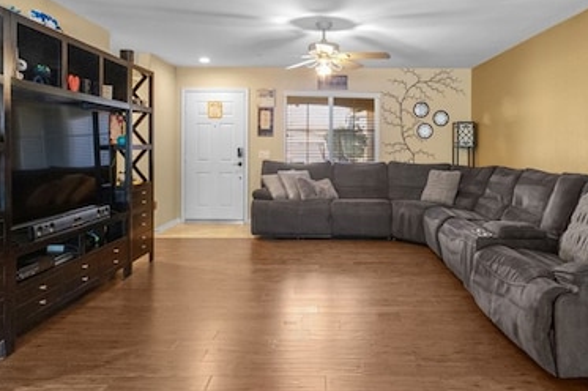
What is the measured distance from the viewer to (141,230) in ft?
15.4

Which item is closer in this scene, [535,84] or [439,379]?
[439,379]

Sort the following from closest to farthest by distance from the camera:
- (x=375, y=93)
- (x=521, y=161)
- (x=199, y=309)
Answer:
(x=199, y=309) < (x=521, y=161) < (x=375, y=93)

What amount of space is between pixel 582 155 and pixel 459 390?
9.09ft

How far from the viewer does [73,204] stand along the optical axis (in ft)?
12.4

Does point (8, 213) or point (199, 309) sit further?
point (199, 309)

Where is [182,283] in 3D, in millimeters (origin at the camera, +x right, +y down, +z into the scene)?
(-989, 765, 4160)

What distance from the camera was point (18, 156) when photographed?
305 cm

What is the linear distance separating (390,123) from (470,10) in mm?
3341

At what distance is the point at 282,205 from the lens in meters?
5.97

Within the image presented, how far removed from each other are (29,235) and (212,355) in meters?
1.43

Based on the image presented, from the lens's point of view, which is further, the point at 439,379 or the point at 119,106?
the point at 119,106

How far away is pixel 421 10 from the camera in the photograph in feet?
12.3

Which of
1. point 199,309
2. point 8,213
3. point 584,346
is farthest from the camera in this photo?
point 199,309

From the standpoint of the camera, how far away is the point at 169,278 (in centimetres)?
432

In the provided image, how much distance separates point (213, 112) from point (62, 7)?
3.30 meters

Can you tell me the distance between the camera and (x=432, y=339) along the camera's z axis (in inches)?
113

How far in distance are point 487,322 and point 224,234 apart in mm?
4069

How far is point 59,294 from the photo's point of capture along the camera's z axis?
335cm

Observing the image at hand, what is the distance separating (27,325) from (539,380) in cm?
307

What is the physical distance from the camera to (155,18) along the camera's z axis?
13.9 feet

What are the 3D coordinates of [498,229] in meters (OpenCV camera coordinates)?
(1.64, 0.26, 3.41)

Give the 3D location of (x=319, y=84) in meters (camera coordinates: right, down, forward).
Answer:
(0.44, -1.86, 7.07)
